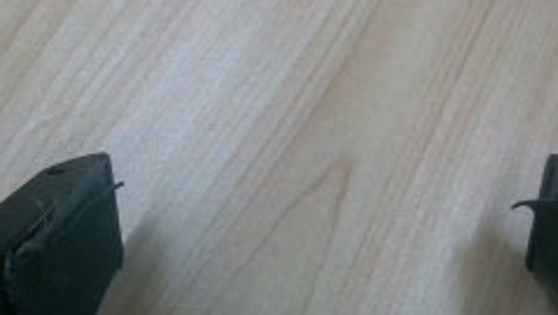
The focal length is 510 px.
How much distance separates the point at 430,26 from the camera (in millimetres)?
128

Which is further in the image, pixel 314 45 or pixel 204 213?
pixel 314 45

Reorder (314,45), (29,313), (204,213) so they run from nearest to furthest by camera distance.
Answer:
(29,313)
(204,213)
(314,45)

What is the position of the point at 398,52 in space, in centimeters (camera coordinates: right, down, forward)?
(2.9, -2.5, 12.4)

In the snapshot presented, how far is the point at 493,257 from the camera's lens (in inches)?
3.93

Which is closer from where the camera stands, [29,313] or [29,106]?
[29,313]

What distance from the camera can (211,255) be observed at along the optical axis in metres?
0.100

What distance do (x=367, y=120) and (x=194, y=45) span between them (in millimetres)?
46

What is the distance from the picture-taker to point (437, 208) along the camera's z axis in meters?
0.105

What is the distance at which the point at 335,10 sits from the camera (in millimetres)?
130

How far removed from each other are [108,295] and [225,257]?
0.023 metres

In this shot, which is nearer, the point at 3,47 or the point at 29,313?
the point at 29,313

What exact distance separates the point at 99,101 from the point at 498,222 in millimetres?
92

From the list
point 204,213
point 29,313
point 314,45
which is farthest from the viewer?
point 314,45

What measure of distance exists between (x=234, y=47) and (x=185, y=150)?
0.030 m

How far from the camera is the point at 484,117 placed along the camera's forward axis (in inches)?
4.53

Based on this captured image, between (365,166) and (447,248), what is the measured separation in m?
0.024

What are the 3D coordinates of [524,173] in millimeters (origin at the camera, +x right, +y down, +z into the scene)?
(53, 4, 109)

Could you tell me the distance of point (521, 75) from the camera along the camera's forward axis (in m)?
0.121

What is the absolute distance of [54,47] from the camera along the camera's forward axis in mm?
125

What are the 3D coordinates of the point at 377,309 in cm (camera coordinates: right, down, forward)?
(1.9, 2.9, 9.5)

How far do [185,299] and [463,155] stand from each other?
0.066 m

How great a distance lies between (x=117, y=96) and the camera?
0.118 meters
